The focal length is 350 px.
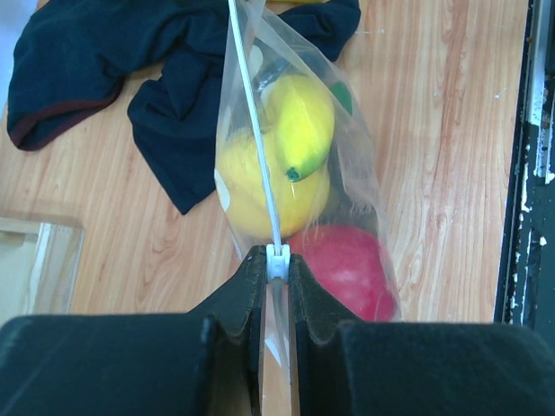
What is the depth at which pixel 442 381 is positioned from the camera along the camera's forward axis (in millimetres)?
31

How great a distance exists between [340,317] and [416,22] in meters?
0.42

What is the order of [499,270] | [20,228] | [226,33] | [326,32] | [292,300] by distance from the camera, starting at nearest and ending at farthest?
[292,300] → [499,270] → [326,32] → [226,33] → [20,228]

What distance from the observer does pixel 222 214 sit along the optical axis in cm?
41.6

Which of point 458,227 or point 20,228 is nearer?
point 458,227

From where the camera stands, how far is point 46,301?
0.41 m

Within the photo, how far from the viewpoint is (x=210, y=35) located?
15.52 inches

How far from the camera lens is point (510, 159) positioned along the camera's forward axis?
13.63 inches

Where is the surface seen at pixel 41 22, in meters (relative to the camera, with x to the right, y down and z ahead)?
(-0.309, -0.244, 0.461)

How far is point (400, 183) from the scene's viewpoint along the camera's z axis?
0.37 m

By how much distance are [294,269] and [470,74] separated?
1.195ft

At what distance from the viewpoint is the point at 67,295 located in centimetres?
44.3

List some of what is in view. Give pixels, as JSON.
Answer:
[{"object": "zipper", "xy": [259, 139]}, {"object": "yellow lemon", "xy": [256, 188]}]

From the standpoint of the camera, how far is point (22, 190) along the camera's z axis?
1.663 feet

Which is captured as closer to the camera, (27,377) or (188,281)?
(27,377)

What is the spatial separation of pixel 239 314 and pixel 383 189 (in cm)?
31.9

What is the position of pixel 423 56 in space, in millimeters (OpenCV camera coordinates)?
(162, -169, 390)

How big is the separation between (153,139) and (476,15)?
40.0 cm
